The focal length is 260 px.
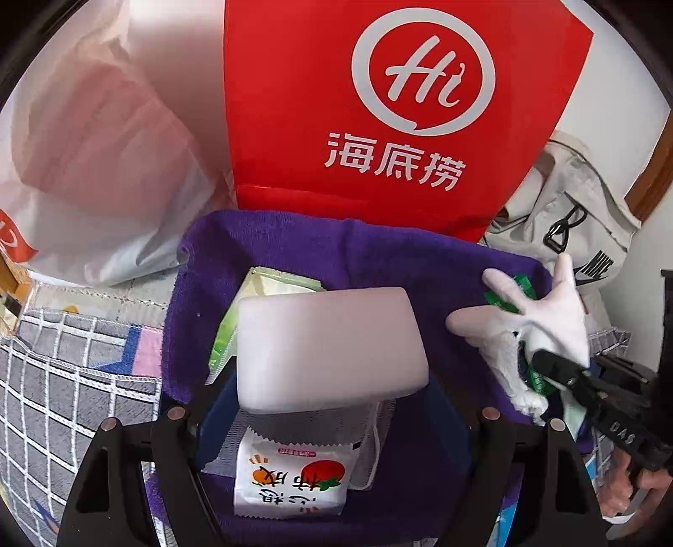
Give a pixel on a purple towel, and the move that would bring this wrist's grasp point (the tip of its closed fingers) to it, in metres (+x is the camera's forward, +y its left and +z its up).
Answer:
(336,252), offset (0.051, -0.003, 0.063)

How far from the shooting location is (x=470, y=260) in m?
0.209

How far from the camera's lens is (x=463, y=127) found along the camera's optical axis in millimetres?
123

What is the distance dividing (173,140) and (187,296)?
105mm

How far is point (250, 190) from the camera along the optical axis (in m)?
0.176

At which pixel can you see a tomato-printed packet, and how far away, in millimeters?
[290,480], 107 millimeters

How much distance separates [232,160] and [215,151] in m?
0.033

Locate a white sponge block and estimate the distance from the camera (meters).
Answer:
[330, 344], 0.103 meters

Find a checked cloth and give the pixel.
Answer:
(63, 378)

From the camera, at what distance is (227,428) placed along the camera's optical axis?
0.266ft

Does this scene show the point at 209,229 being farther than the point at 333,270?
No

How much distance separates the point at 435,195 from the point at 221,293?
0.539 ft

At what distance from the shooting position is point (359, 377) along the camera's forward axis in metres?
0.097

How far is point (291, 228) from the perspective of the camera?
0.585ft

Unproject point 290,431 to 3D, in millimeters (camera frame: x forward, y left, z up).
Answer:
(114, 21, -68)

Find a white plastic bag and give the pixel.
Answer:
(92, 147)

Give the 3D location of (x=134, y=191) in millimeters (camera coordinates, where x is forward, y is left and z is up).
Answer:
(114, 120, 61)

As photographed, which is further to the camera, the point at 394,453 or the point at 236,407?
the point at 394,453

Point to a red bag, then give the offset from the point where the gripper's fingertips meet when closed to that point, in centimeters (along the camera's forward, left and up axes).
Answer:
[378,105], offset (-1.3, -2.7, 14.1)

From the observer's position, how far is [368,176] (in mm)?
163

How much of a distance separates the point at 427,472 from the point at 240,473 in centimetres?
11.8

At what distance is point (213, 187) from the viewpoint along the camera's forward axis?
7.17 inches

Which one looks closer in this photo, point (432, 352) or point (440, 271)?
point (432, 352)
